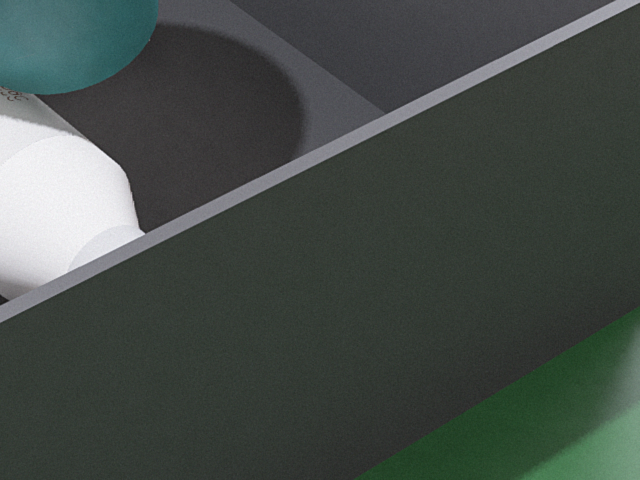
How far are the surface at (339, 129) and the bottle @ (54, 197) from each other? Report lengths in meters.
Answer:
0.133 m
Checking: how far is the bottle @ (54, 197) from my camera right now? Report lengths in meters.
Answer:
0.605 m
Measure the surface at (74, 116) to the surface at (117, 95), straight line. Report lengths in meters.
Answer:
0.018 m
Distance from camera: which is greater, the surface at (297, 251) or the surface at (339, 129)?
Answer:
the surface at (339, 129)
